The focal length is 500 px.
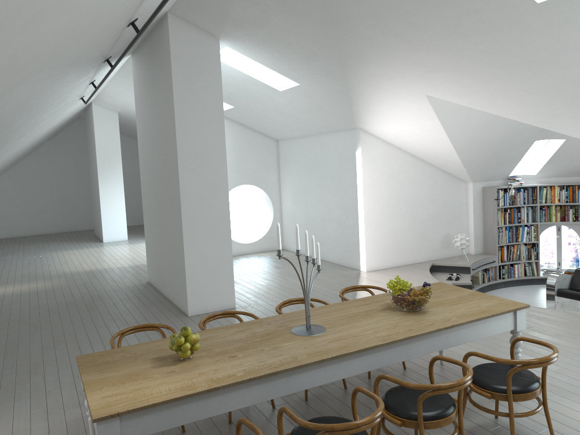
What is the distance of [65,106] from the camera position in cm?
946

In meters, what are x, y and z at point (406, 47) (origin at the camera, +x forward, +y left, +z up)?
(5.58, -1.30, 1.72)

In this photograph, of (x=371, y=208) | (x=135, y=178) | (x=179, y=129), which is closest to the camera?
(x=179, y=129)

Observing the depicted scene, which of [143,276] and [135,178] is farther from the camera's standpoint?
[135,178]

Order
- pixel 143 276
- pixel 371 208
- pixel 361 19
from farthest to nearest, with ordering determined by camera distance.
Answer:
pixel 143 276, pixel 371 208, pixel 361 19

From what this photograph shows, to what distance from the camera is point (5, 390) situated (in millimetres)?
4859

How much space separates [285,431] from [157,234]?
5097 millimetres

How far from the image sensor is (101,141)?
581 inches

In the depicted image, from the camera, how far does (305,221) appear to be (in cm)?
1108

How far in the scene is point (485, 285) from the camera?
9.91m

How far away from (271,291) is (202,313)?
1.41m

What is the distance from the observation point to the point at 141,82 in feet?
27.7

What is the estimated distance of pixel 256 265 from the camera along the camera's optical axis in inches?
404

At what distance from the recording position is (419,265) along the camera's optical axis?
31.1 feet

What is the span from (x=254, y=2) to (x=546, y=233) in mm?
23310

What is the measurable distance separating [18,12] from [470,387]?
11.5 ft

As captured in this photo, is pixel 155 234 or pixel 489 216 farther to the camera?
pixel 489 216

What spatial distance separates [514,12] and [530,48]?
0.61 metres

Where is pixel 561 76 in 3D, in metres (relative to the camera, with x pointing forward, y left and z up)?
(5.15, -2.79, 1.29)

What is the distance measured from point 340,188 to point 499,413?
6.59 metres

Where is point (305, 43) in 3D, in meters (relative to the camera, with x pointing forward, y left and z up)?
(6.29, -0.19, 1.99)

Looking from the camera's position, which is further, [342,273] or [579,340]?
[342,273]

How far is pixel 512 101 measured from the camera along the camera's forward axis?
6.06 meters
